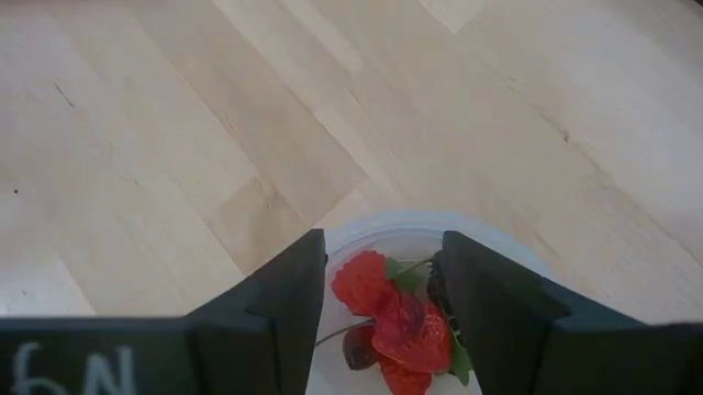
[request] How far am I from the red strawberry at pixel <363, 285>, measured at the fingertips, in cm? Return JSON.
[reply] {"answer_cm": 6}
